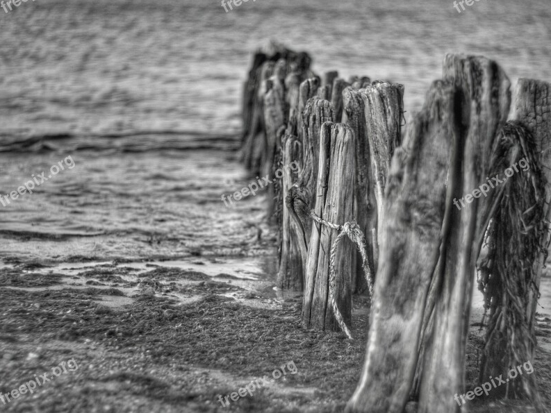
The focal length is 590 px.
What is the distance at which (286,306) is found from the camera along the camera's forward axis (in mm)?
5222

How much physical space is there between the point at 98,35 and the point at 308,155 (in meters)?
27.9

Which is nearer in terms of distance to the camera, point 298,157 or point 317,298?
point 317,298

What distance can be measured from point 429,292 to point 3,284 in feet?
12.6

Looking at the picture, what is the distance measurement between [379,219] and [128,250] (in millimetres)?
3258

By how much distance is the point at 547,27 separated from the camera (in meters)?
35.1

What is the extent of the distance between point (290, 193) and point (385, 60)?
20999mm

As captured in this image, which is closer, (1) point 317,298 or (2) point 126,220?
(1) point 317,298

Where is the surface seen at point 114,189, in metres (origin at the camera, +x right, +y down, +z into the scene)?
(-2.60, -0.28, 9.62)

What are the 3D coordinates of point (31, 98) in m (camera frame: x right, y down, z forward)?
(-6.98, -3.10, 16.99)

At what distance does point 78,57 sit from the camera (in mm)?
24066

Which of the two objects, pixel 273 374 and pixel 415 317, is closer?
pixel 415 317

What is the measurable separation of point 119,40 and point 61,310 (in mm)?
26460

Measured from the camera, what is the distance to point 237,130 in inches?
578

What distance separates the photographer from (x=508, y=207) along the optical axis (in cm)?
360

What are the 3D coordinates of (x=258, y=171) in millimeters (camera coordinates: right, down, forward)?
(-306, -613, 10461)

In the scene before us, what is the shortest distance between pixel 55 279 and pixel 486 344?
3.87 metres

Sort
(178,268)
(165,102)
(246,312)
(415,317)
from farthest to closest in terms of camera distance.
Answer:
(165,102), (178,268), (246,312), (415,317)

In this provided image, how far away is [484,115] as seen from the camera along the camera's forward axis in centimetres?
316

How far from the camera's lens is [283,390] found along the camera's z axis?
382 centimetres

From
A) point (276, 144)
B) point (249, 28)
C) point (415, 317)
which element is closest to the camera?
point (415, 317)

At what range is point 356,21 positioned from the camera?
39039 mm

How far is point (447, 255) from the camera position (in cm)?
335
